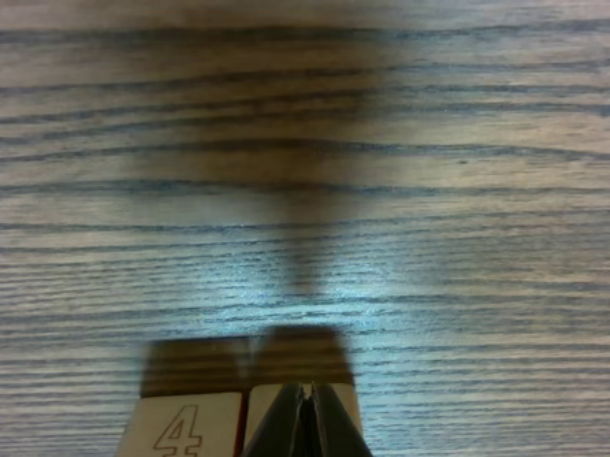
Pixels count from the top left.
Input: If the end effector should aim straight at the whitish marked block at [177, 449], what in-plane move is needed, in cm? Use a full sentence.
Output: To point right at the whitish marked block at [177, 449], I need to shift 3.1 centimeters to the left and 2.0 centimeters down.
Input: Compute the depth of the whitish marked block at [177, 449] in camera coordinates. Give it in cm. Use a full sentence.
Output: The range from the camera to the whitish marked block at [177, 449] is 10.8 centimeters.
